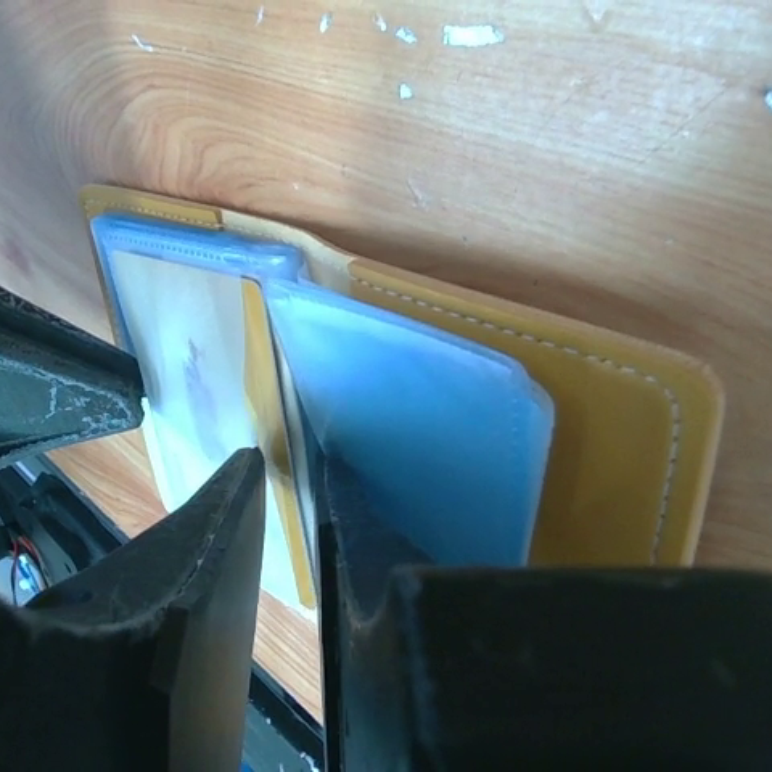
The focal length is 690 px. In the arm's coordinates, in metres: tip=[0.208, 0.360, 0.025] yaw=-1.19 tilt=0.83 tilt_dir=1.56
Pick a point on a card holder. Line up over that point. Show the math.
Card holder: pixel (621, 435)
Spot straight below the gripper: (287, 465)
Offset right in the image ~ 0.063 m
Offset up in the image ~ 0.038 m
Image right, in the arm's axes = (cos(yaw), sin(yaw)) = (cos(-1.19), sin(-1.19)) = (0.372, -0.928)
Image up, in the arm's axes = (-sin(yaw), cos(yaw)) = (0.928, 0.372)
Move = offset right * image right + offset up * image up = 0.063 * (0.372, -0.928) + 0.038 * (0.928, 0.372) = (0.059, -0.044) m
Target = tip + move = (0.208, 0.360) + (0.059, -0.044) = (0.267, 0.316) m
Length of the move = sqrt(0.059**2 + (-0.044)**2) = 0.074 m
Lined up before the move (within 0.02 m)? 0.074 >= 0.02, so no
